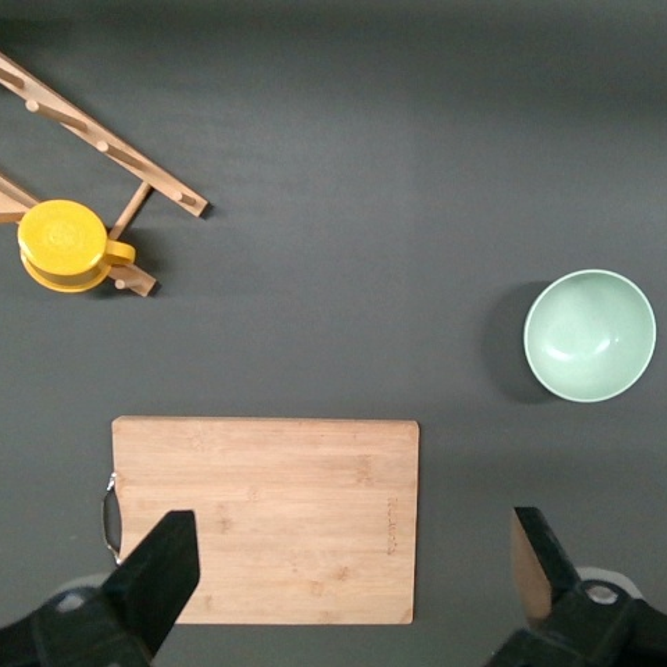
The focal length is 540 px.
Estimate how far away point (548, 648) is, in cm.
8.3
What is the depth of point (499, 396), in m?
0.60
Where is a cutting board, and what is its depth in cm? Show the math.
Pixel: (305, 503)
Edges: (121, 520), (416, 520)
Span in the image = 416 - 121 = 295 px
Real span ≈ 32.7 cm
Depth = focal length · real span / span in the image = 540 · 32.7 / 295 = 59.9 cm
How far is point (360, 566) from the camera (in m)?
0.61
